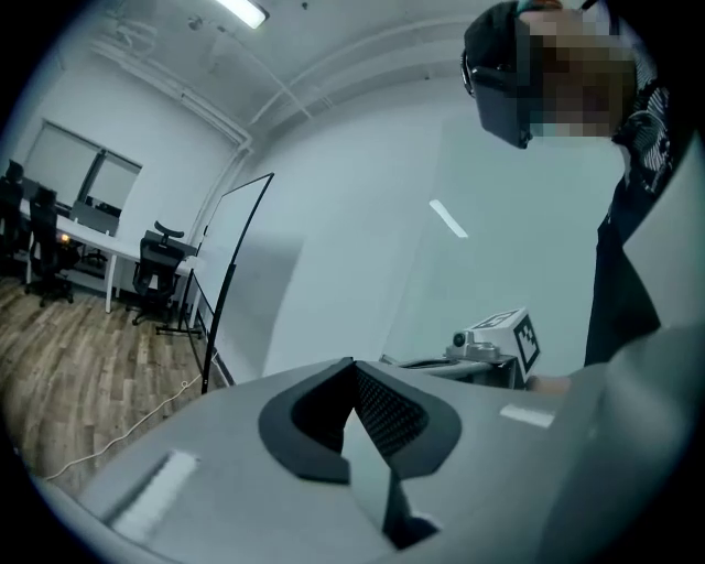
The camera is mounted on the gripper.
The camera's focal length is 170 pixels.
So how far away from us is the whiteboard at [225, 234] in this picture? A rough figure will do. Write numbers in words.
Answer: ninety-eight centimetres
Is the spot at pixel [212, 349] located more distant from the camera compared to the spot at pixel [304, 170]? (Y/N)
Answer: N
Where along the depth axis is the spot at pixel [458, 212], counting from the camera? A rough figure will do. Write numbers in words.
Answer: sixty-three centimetres
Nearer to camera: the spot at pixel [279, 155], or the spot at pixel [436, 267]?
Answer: the spot at pixel [436, 267]
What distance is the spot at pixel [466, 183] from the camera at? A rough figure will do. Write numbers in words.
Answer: sixty-three centimetres
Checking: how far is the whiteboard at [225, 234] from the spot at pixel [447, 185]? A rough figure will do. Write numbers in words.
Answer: one hundred forty-two centimetres
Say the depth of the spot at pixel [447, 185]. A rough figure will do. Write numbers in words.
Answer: sixty-eight centimetres
